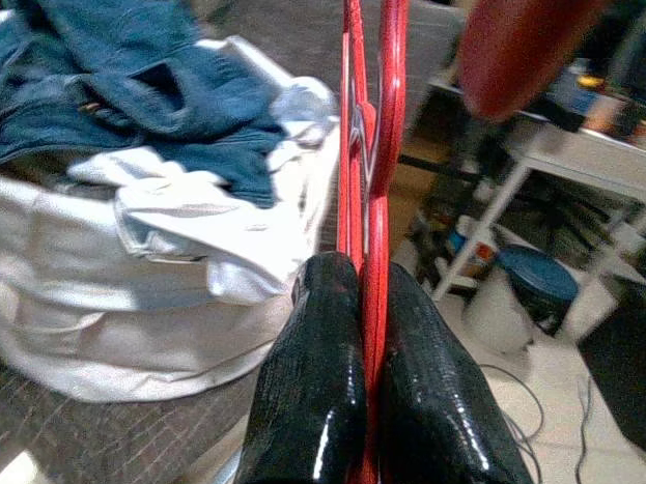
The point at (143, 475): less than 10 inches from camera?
no
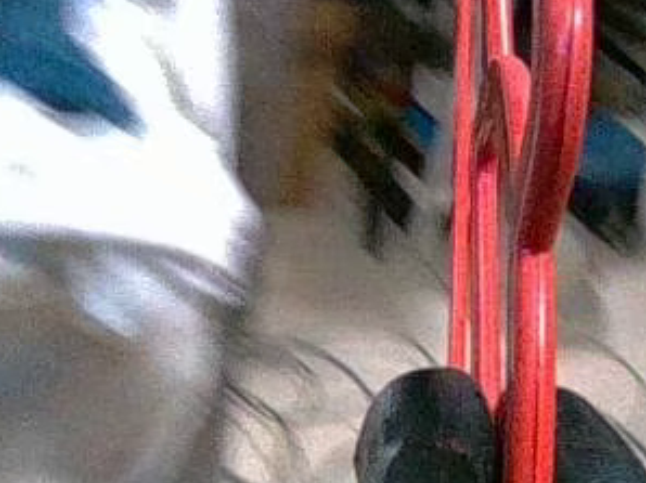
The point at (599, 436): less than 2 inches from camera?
no
